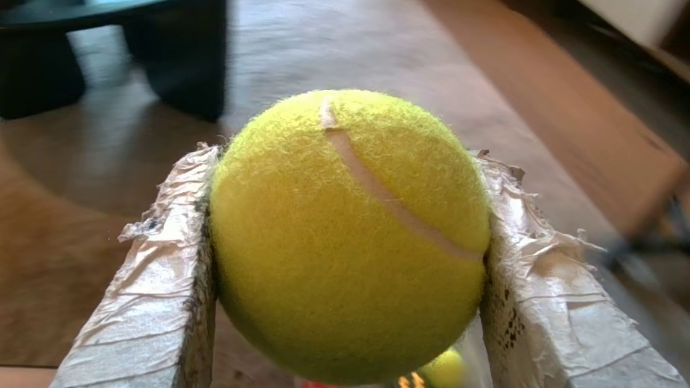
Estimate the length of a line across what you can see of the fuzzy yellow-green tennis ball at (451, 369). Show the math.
True span ≈ 5.9 cm
Edge pixels: (431, 384), (463, 361)
Span in the image = √((463 - 431)² + (384 - 361)²) = 39 px
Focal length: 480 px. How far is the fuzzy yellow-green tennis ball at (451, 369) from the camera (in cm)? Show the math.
Depth = focal length · true span / span in the image = 480 · 5.9 / 39 = 72.6 cm
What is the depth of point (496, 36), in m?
1.428
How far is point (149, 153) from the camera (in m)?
1.079
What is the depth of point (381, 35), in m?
1.412
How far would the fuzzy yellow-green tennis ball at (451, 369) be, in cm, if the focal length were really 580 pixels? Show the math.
Depth = focal length · true span / span in the image = 580 · 5.9 / 39 = 87.7 cm
